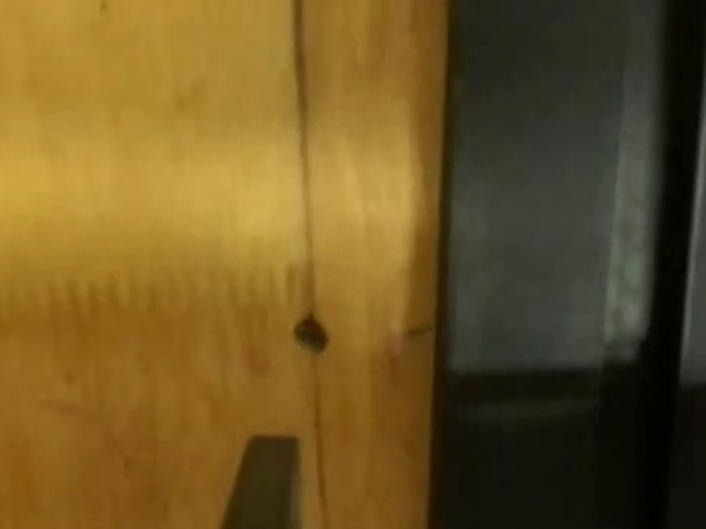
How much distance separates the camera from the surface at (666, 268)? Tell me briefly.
Approximately 17cm.
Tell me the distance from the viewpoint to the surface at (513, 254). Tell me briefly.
Maybe 17cm.
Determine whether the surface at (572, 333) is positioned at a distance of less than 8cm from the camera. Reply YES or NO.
NO
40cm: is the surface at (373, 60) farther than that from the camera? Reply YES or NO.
NO
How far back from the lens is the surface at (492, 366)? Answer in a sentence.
Its depth is about 17cm.
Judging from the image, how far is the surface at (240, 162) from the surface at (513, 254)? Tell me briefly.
Roughly 5cm in a straight line.
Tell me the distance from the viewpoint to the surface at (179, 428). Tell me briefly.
About 18cm from the camera.
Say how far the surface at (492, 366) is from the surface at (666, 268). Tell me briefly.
Roughly 3cm in a straight line.
